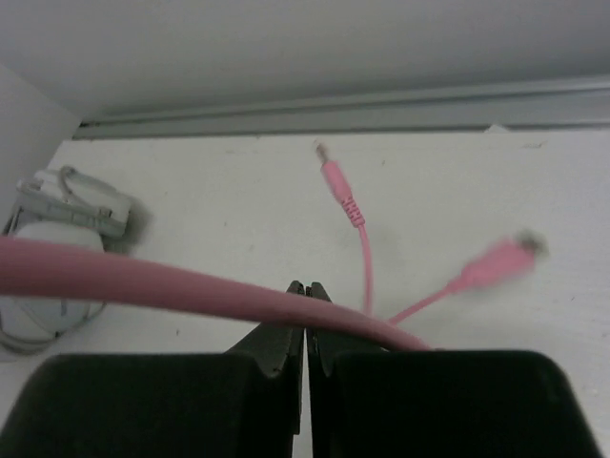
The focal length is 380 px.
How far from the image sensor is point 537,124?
0.266 meters

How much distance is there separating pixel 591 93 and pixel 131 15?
431 mm

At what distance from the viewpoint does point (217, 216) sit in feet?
1.164

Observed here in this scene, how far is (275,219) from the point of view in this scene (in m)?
0.320

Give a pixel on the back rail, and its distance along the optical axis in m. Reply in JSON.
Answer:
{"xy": [381, 109], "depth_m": 0.345}

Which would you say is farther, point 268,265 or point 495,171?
point 268,265

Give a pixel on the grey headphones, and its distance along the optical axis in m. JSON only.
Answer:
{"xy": [59, 235], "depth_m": 0.322}

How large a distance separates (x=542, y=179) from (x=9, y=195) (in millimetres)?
743

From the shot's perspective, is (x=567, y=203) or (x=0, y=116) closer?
(x=567, y=203)

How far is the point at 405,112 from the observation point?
329 millimetres

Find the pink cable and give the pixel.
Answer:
(144, 281)

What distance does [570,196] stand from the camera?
0.223 metres

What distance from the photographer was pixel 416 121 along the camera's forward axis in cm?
31.7

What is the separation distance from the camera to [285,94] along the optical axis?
421 mm

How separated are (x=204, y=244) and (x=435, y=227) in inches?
8.09

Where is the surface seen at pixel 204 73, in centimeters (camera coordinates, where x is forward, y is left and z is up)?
(44.3, 12.5, 18.7)

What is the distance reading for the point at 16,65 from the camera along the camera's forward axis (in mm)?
579

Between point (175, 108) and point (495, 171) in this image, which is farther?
point (175, 108)

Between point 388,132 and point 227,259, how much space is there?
0.178 metres

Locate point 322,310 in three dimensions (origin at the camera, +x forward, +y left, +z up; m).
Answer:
(0.094, -0.003, -0.020)
